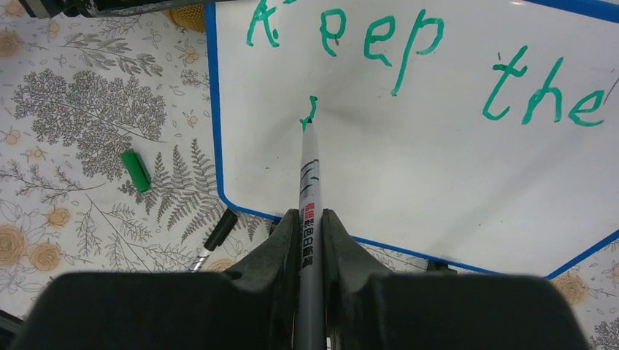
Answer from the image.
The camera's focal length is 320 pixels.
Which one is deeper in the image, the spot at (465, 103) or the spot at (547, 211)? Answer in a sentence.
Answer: In this photo, of the spot at (547, 211) and the spot at (465, 103), the more distant one is the spot at (547, 211).
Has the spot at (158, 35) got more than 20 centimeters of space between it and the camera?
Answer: Yes.
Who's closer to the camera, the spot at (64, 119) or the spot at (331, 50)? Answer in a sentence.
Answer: Out of the spot at (64, 119) and the spot at (331, 50), closest to the camera is the spot at (331, 50).
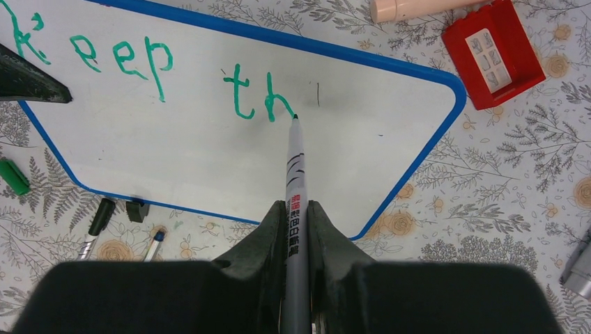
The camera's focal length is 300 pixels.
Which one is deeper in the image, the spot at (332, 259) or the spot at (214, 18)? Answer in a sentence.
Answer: In this photo, of the spot at (214, 18) and the spot at (332, 259), the more distant one is the spot at (214, 18).
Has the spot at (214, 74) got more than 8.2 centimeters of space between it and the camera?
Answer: Yes.
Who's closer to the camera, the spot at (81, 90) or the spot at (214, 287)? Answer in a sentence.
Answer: Out of the spot at (81, 90) and the spot at (214, 287), closest to the camera is the spot at (214, 287).
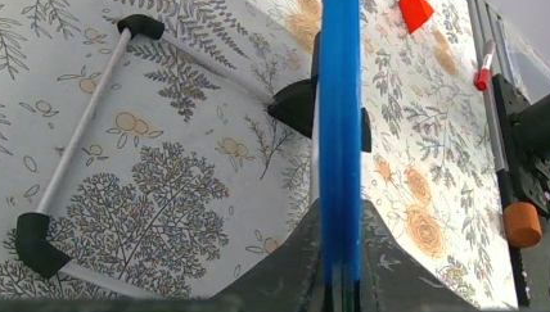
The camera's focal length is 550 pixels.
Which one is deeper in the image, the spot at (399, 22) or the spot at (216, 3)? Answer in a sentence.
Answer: In this photo, of the spot at (216, 3) and the spot at (399, 22), the more distant one is the spot at (399, 22).
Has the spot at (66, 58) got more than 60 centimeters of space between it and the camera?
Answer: No.
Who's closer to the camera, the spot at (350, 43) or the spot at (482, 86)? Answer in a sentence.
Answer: Out of the spot at (350, 43) and the spot at (482, 86), closest to the camera is the spot at (350, 43).
